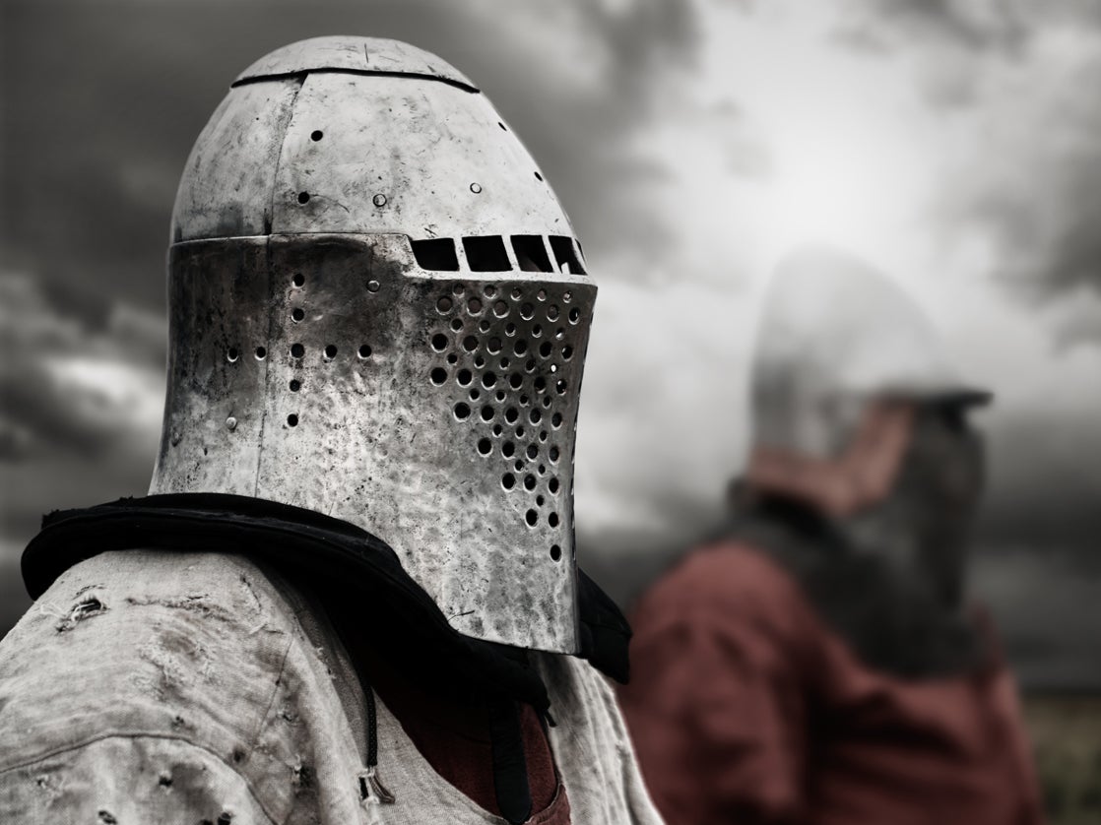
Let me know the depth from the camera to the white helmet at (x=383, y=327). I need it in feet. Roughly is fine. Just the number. 4
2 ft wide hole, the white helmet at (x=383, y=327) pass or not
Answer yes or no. yes
